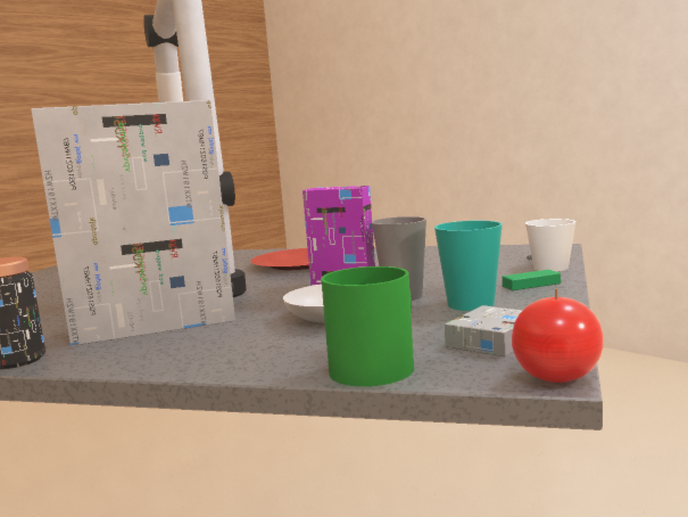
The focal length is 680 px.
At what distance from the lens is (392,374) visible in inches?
25.77

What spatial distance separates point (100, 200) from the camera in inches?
33.70

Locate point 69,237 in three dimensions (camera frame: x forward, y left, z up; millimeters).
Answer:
(852, 333, 25)

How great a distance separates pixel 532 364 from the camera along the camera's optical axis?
60.4 centimetres

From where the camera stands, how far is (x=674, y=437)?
2.199 m

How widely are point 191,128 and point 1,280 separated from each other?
11.13 inches

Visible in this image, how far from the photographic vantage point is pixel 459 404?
2.024ft

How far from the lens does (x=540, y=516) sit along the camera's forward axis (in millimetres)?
1830

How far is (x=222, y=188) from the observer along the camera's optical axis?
3.414 feet

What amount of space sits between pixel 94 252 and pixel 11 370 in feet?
0.547

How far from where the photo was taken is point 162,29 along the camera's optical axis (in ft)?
3.959

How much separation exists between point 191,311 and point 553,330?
500mm

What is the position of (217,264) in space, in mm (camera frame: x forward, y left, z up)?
(910, 166, -9)

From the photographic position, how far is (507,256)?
3.997 ft

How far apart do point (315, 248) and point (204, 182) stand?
19.5 cm

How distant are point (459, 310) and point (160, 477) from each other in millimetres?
1683

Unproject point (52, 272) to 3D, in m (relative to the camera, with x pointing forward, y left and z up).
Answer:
(1.405, 0.584, -0.029)

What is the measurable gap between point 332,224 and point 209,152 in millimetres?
203
